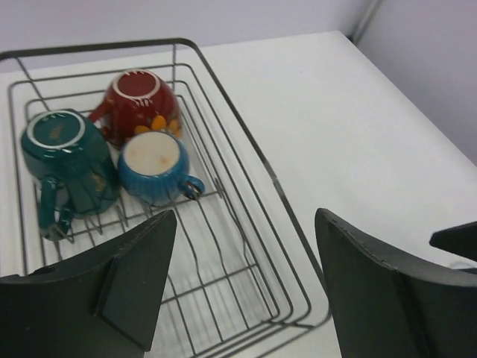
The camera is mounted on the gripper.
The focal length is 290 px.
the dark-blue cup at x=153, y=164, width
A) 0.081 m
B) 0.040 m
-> A
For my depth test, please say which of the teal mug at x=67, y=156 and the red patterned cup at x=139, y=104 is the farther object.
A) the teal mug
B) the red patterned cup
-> B
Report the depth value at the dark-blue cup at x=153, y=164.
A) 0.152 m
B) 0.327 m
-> B
